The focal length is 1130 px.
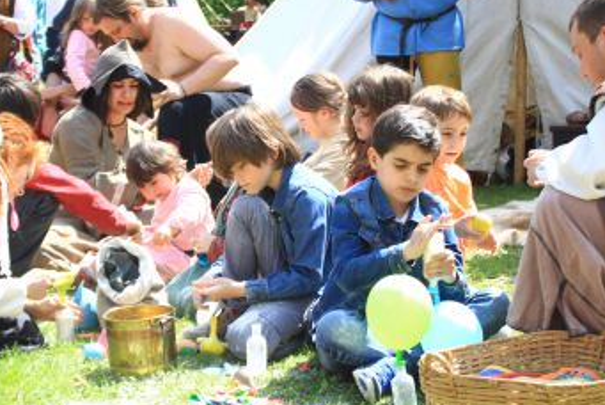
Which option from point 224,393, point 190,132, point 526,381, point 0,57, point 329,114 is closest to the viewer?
point 526,381

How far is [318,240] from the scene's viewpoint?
15.1ft

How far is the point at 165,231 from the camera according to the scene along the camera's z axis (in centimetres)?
535

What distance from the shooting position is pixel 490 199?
8.60m

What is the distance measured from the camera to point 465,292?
441 cm

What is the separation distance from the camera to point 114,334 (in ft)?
14.3

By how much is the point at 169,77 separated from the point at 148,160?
138 cm

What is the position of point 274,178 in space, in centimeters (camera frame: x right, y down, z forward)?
(-12, -10, 465)

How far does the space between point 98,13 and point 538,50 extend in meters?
4.23

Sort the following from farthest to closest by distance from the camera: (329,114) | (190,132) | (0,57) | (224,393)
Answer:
1. (0,57)
2. (190,132)
3. (329,114)
4. (224,393)

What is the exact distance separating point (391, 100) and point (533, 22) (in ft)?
15.8

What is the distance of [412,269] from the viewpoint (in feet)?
13.6

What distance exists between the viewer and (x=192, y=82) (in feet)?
22.5

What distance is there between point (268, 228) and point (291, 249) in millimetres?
130

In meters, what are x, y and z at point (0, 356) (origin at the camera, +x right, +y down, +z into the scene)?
(-1.26, 0.64, 4.68)

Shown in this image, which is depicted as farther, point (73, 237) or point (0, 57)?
point (0, 57)

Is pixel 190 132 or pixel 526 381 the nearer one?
pixel 526 381

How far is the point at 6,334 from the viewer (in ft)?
15.5

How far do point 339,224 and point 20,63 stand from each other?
16.2 feet

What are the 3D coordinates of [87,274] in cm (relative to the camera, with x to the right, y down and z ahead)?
(-107, 36, 561)

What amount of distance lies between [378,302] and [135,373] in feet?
4.01

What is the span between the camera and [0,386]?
13.9ft

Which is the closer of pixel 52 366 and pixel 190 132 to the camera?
pixel 52 366
